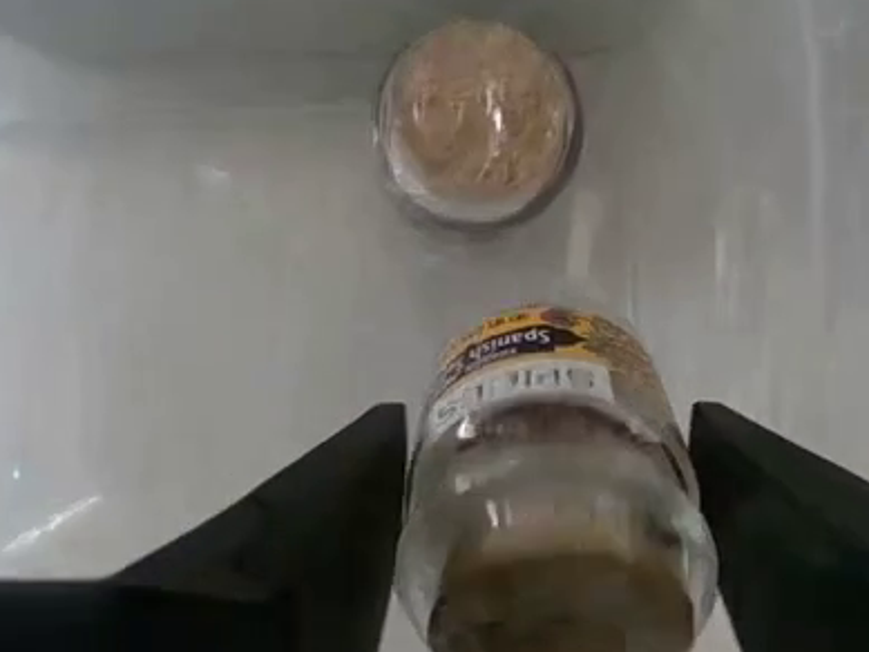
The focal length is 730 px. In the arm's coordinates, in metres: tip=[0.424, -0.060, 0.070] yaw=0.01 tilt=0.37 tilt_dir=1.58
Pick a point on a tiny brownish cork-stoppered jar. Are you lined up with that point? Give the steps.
Tiny brownish cork-stoppered jar: at (555, 545)
Going straight down, the gripper lands at: (555, 440)
Gap right in the image ≈ -0.002 m
Gap up in the image ≈ -0.007 m
Image right, in the arm's axes = (cos(yaw), sin(yaw)) = (cos(0.01), sin(0.01)) = (1.000, 0.010)
Image up, in the arm's axes = (-sin(yaw), cos(yaw)) = (-0.010, 1.000)
Move = gap right × image right + gap up × image up = -0.002 × (1.000, 0.010) + (-0.007) × (-0.010, 1.000) = (-0.002, -0.007) m
Target = tip + move = (0.424, -0.060) + (-0.002, -0.007) = (0.422, -0.067) m
Distance to move = √((-0.002)² + (-0.007)²) = 0.007 m
Lined up (within 0.02 m)? 0.007 < 0.02, so yes
